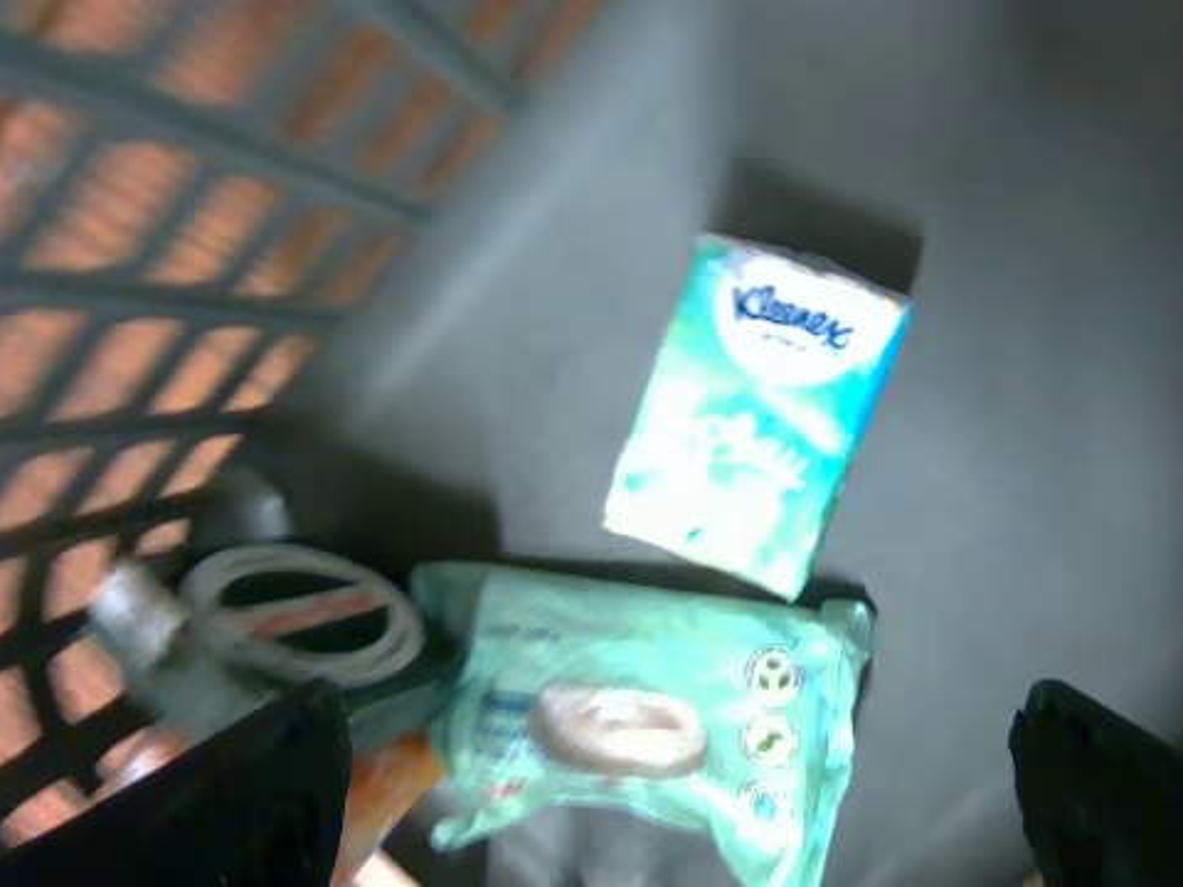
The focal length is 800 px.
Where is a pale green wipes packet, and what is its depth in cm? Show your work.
Position in the image: (654, 703)
Edge pixels: (449, 707), (851, 748)
Apparent span = sqrt((851 - 449)^2 + (748 - 707)^2) = 404 px
True span ≈ 10.5 cm
Distance = focal length * true span / apparent span = 800 * 10.5 / 404 = 20.8 cm
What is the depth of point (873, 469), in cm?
21.3
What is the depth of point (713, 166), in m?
0.21
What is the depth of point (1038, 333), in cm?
20.3
